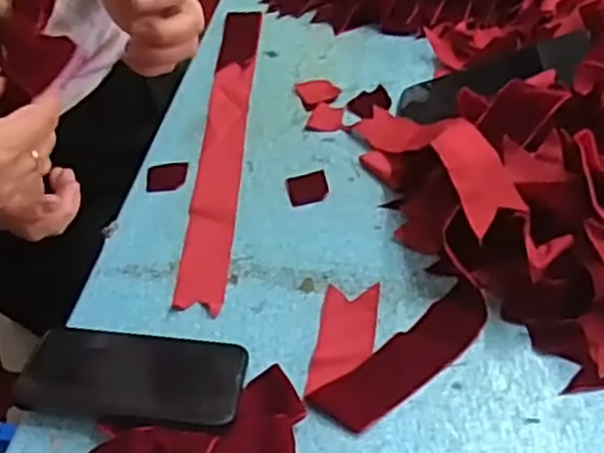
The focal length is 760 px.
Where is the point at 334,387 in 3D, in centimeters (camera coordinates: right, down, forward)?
(2.1, 10.6, 50.2)

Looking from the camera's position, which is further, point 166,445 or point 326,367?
point 326,367

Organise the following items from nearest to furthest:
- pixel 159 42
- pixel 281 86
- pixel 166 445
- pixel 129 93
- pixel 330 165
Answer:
pixel 166 445 → pixel 159 42 → pixel 330 165 → pixel 281 86 → pixel 129 93

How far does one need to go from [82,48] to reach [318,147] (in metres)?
0.276

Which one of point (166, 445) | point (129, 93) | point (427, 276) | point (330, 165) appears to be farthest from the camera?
point (129, 93)

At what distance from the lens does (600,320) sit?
0.522 metres

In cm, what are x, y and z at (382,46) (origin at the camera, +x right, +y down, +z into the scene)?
(8.0, -18.0, 77.5)

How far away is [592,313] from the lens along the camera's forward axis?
0.526 meters

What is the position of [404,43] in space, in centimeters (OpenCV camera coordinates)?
(10.2, -18.4, 77.7)

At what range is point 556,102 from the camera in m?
0.564

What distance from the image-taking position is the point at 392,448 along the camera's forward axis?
1.577ft

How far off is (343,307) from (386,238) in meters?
0.078

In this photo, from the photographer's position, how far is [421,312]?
552mm

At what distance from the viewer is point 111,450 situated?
17.82 inches

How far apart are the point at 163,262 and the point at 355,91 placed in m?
0.263

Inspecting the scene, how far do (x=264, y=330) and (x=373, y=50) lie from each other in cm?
35.6

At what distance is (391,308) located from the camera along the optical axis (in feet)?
1.811

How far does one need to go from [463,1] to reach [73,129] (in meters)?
0.426

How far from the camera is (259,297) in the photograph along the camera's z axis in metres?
0.560

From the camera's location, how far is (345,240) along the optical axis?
599 millimetres

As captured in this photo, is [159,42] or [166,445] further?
[159,42]

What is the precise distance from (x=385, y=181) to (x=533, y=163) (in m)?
0.126

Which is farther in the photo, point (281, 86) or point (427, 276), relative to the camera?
point (281, 86)
